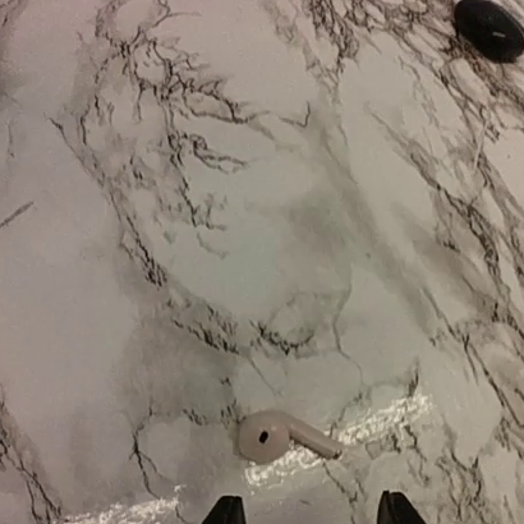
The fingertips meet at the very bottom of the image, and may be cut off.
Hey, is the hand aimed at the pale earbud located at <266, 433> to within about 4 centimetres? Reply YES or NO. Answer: YES.
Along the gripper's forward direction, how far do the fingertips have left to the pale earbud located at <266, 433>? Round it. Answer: 4 centimetres.
